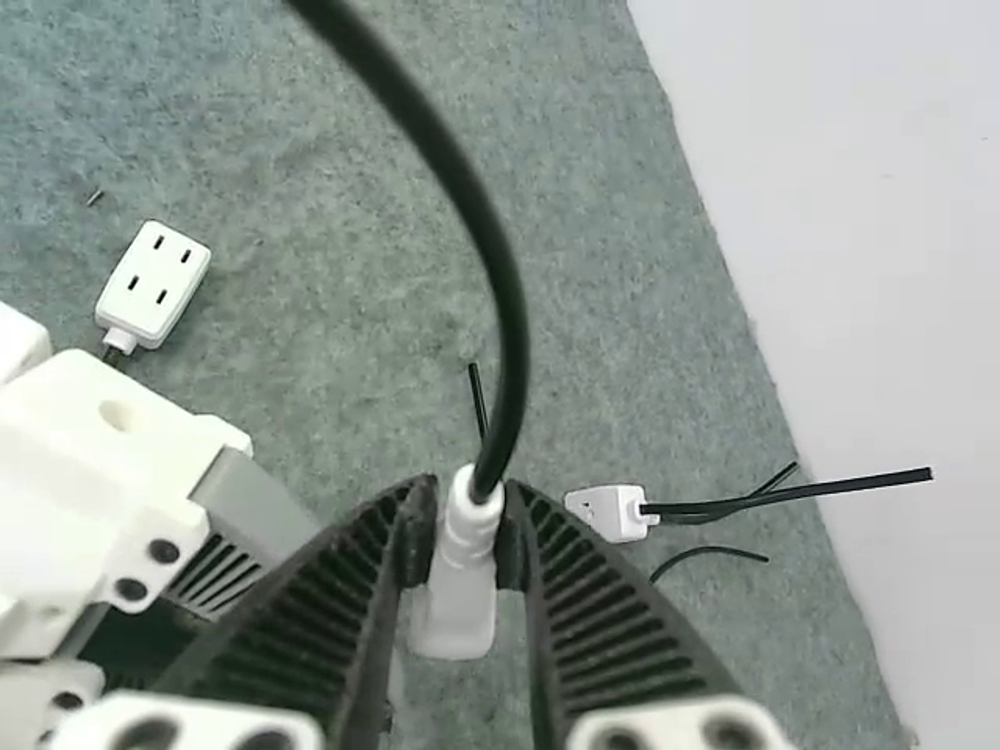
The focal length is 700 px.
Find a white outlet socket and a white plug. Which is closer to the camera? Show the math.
White outlet socket: at (152, 282), depth ≈ 30.1 cm
White plug: at (455, 588), depth ≈ 13.3 cm
Compare the depths: 13.3 < 30.1
Closer: white plug
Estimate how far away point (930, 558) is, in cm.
47.1
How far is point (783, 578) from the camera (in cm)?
48.3
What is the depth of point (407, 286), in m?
0.387
